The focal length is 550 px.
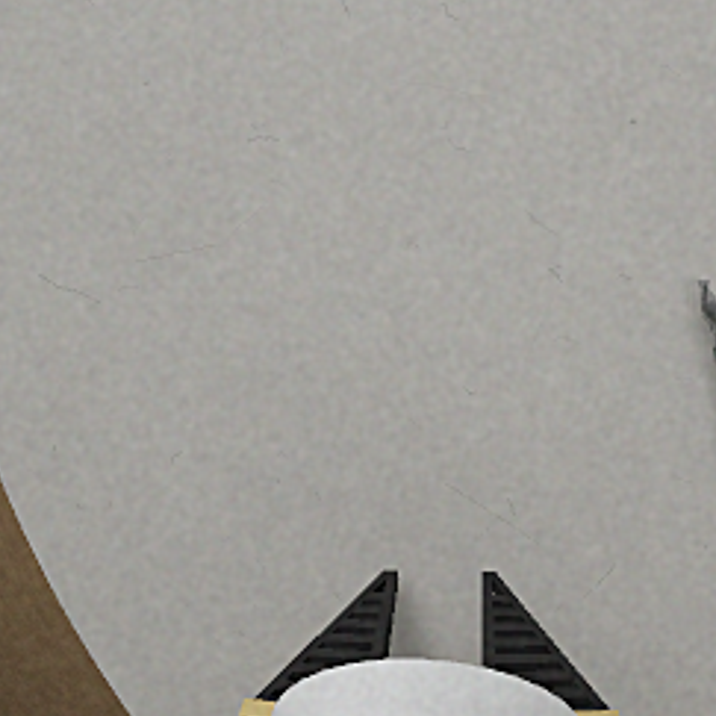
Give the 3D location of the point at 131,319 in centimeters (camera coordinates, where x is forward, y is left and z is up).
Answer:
(16.0, 6.9, 1.4)

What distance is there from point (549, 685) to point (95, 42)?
0.218 metres

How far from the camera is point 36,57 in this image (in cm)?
13.7

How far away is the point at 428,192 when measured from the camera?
0.430 ft

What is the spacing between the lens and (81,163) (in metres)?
0.146

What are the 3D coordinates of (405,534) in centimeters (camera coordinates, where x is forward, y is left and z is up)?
(16.6, -1.4, -5.5)

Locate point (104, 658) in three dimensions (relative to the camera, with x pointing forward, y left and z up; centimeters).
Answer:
(23.0, 13.7, -14.1)

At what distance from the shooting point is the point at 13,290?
166 millimetres

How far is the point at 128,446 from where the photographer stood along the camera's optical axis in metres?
0.176

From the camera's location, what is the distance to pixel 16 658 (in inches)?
76.39

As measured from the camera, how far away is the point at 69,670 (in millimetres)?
1850

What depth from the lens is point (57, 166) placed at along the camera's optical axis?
0.485 feet

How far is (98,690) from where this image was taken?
6.100 feet
